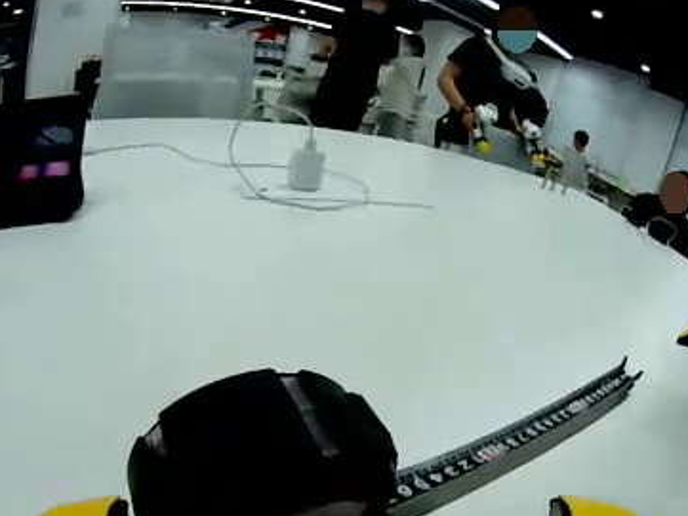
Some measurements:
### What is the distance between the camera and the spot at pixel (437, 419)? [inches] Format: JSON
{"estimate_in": 8.8}

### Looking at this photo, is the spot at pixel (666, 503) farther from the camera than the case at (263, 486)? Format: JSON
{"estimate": true}

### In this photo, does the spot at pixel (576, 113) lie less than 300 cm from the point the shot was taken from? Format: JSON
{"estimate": false}

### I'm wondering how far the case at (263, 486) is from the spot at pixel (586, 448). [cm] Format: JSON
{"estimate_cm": 24.5}

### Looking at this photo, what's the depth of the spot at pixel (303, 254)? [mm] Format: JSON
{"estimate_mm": 384}

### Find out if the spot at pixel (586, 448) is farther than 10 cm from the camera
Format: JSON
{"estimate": true}

